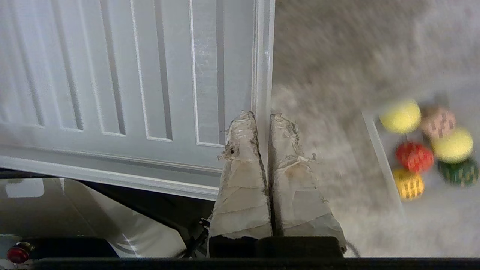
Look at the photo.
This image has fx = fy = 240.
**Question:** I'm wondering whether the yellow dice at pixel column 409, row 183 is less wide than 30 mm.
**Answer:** nope

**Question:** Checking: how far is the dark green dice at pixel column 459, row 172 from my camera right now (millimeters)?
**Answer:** 468 mm

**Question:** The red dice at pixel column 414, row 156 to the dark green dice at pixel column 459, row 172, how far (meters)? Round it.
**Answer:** 0.10 m

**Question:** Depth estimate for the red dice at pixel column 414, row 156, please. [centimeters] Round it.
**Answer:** 46 cm

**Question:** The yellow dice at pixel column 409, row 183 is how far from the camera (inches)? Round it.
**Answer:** 19 in

